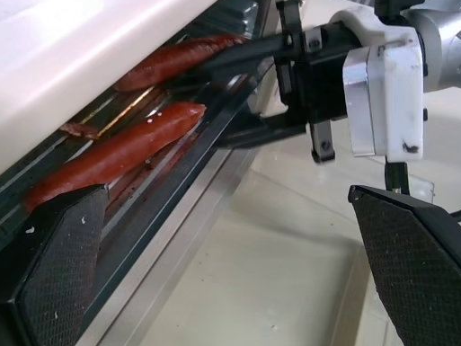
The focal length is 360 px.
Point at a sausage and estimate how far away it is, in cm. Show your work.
Position in the image: (117, 155)
Opposite edges: (26, 207), (203, 106)
Span in the image = sqrt((203 - 26)^2 + (207 - 106)^2) = 204 px
Physical span ≈ 9.8 cm
Depth = focal length * physical span / span in the image = 360 * 9.8 / 204 = 17.3 cm
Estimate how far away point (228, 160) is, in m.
0.292
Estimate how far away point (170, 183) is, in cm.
17.7
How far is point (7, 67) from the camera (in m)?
0.075
